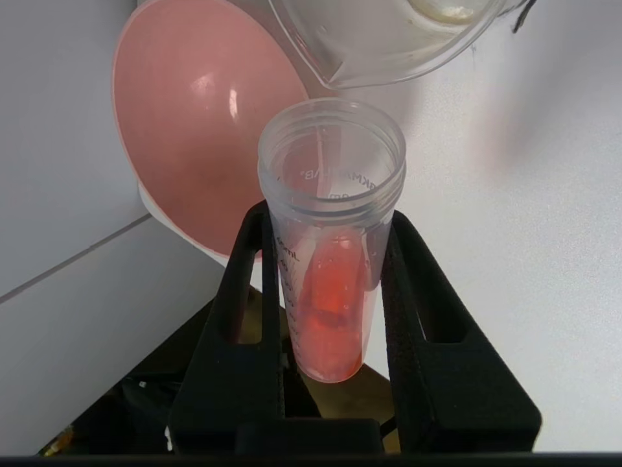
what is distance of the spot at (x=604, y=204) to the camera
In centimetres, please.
Approx. 21.5 centimetres
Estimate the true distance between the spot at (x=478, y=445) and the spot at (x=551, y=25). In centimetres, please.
Approx. 19.6 centimetres
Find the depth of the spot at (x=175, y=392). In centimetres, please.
Approx. 88.0 centimetres
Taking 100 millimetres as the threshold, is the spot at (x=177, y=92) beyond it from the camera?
Yes
